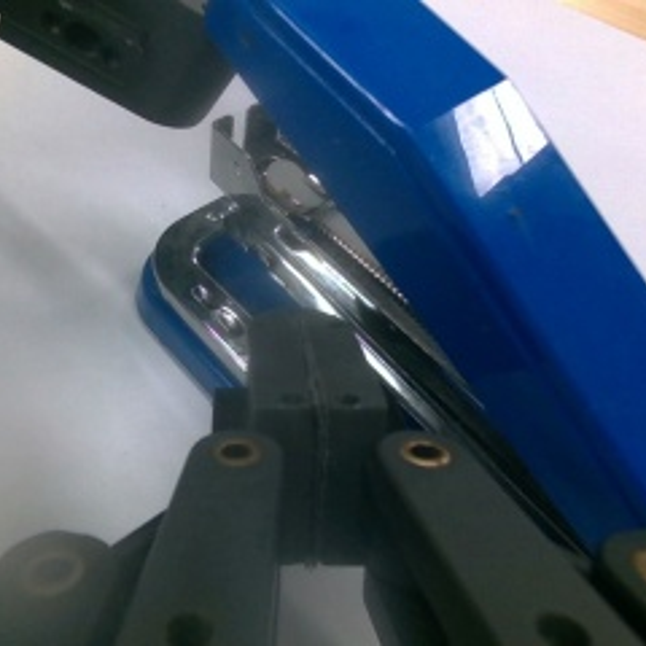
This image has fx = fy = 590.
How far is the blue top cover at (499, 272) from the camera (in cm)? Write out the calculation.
Real size ~ 2.5 cm
Endpoints: (429, 324), (594, 204)
Size in the image = sqrt((594 - 429)**2 + (324 - 204)**2) = 204 px
Depth = focal length * real size / size in the image = 590 * 2.5 / 204 = 7.2 cm
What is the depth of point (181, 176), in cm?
16.6
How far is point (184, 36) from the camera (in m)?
0.095
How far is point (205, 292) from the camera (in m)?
0.120
